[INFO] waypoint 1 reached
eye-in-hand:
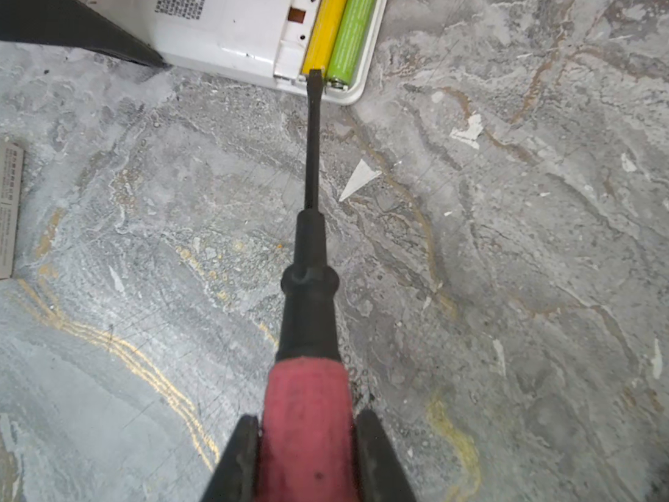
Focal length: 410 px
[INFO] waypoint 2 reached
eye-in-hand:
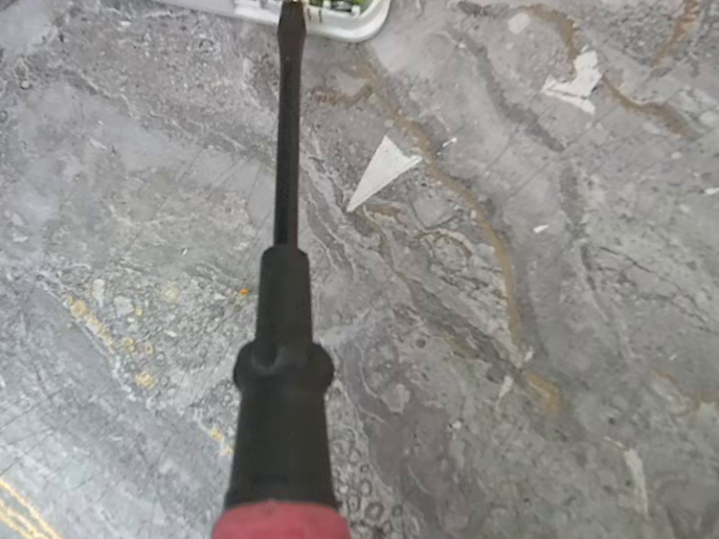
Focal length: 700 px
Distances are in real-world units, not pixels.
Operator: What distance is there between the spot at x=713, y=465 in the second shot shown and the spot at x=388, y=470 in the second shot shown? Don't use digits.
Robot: seven centimetres
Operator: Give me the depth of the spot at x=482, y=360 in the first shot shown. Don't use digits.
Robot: seventeen centimetres
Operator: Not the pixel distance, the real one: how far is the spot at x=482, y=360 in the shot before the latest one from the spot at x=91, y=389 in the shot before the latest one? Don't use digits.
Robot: sixteen centimetres
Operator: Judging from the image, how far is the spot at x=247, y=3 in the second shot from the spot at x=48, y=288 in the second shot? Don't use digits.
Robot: eight centimetres
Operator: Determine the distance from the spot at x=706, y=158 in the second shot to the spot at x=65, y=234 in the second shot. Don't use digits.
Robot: fifteen centimetres
